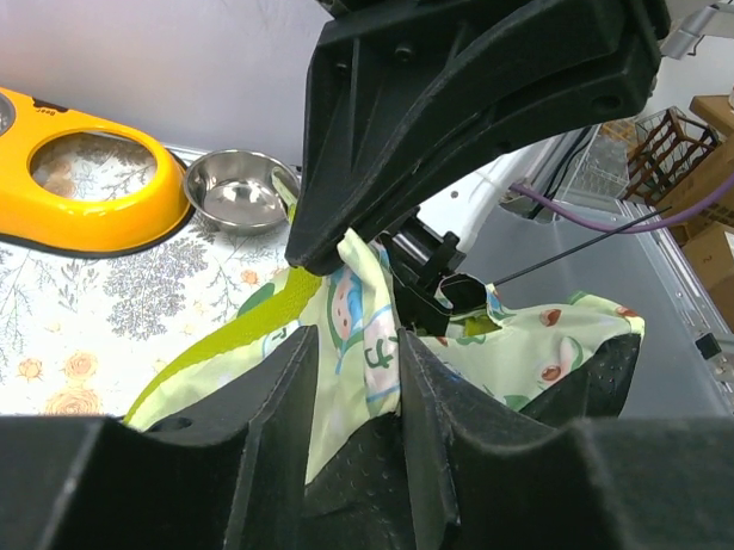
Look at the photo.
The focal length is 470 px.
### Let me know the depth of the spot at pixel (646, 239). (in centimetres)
It's roughly 80.5 cm from the lens.

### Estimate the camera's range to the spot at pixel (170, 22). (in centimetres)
It's 54.1 cm away.

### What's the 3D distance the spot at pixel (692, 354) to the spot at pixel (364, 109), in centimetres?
My estimate is 69.3 cm.

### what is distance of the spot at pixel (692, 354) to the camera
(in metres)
Depth: 0.651 m.

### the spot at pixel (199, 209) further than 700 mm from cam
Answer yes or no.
no

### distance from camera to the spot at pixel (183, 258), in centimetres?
About 52.0 cm from the camera.

